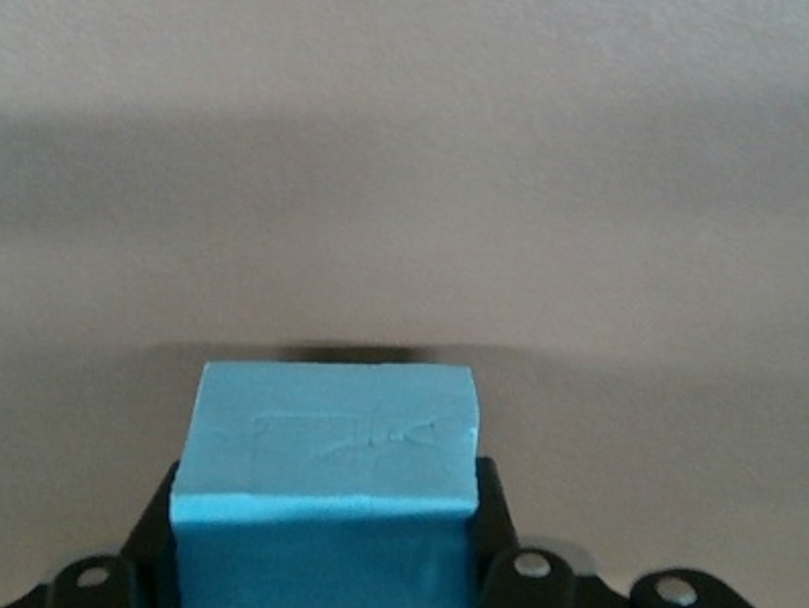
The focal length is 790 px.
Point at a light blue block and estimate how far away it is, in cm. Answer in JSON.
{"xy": [324, 491], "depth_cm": 12.8}
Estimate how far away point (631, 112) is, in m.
0.195
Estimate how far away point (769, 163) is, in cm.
19.6
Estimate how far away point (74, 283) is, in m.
0.204
